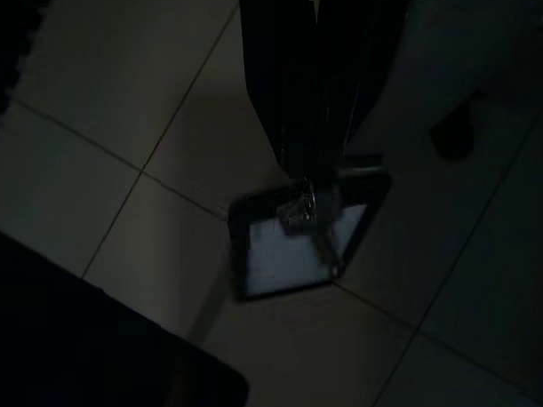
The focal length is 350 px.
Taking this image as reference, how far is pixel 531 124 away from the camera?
25.08 inches

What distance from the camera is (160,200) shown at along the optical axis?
705 millimetres

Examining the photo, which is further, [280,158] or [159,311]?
[159,311]

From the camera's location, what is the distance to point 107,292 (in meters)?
0.70

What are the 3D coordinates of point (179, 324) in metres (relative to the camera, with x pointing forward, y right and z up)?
(0.683, -0.181, -0.238)

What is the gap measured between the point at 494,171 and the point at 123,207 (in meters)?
0.72

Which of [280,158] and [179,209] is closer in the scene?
[280,158]

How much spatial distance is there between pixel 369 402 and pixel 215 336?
12.78 inches

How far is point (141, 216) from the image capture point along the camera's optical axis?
2.318 ft

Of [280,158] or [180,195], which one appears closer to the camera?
[280,158]

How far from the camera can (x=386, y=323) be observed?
0.66 m

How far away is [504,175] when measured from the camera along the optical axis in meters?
0.64

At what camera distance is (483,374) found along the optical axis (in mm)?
646

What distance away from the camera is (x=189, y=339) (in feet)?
2.23

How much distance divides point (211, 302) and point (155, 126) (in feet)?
1.22

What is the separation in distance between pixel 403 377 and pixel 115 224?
0.64m

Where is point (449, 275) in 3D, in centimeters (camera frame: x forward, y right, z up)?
(65.2, 33.5, -13.7)

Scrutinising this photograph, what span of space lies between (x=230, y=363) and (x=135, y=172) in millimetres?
426

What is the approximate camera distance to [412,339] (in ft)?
2.15

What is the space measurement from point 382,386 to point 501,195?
425 millimetres

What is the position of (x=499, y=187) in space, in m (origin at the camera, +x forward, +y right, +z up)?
(0.642, 0.423, 0.029)
